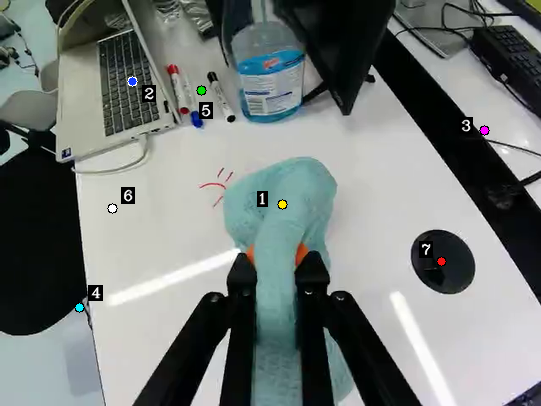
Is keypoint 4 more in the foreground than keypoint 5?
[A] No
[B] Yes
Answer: [A] No
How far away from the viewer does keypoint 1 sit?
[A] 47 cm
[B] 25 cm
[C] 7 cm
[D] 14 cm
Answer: [D] 14 cm
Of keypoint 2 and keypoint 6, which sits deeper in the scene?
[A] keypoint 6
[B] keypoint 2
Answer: [B] keypoint 2
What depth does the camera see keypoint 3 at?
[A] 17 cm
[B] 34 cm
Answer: [B] 34 cm
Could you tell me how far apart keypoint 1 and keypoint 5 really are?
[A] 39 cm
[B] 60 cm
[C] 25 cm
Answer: [A] 39 cm
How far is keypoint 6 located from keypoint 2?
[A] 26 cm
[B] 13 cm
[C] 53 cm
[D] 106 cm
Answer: [A] 26 cm
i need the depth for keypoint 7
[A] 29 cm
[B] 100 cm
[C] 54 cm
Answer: [A] 29 cm
